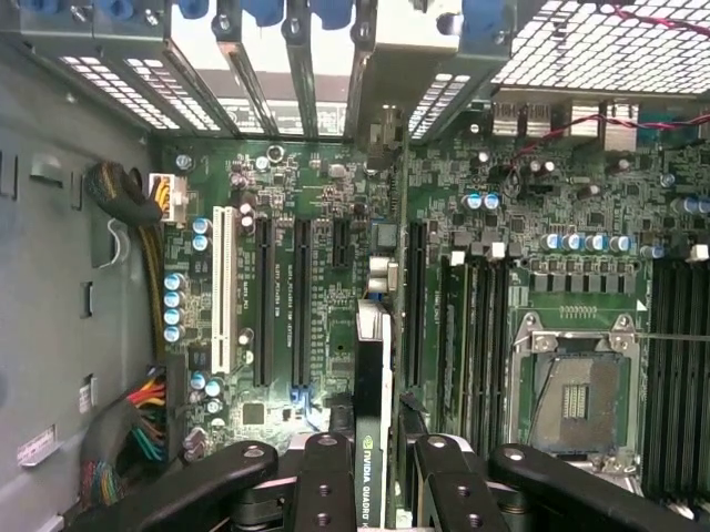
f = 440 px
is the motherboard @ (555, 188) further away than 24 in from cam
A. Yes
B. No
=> B
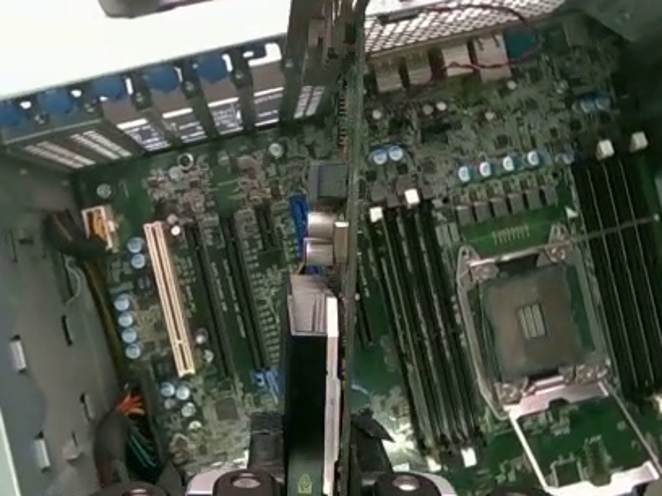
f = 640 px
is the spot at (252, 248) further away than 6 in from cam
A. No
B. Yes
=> B
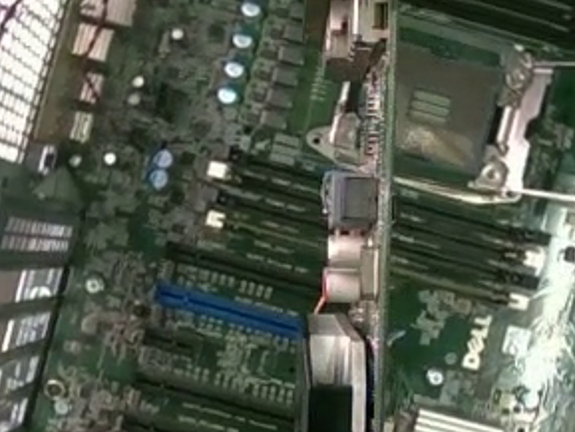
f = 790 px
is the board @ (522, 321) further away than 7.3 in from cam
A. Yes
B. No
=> A
